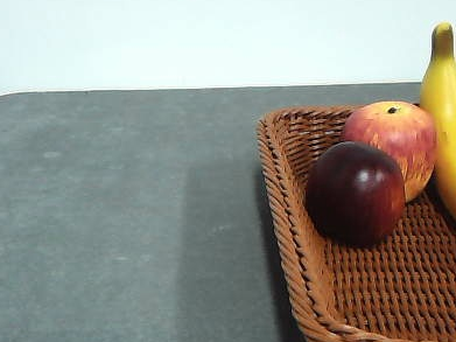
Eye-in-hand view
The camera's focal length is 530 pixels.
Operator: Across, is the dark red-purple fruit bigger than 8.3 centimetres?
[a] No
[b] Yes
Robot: [a]
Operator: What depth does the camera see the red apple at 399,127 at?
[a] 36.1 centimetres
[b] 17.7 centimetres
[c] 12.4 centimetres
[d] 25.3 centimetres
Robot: [a]
